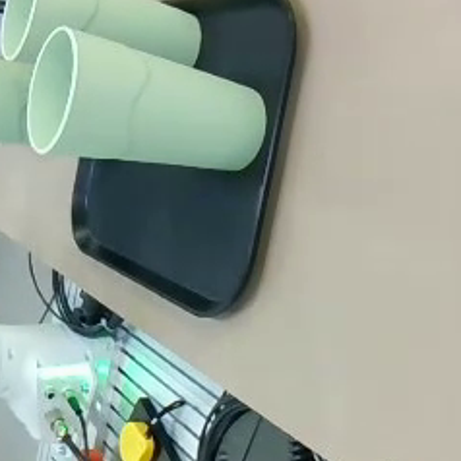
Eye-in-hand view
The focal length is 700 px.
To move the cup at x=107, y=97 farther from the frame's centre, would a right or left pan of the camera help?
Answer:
Right
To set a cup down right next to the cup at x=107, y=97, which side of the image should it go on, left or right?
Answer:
Left
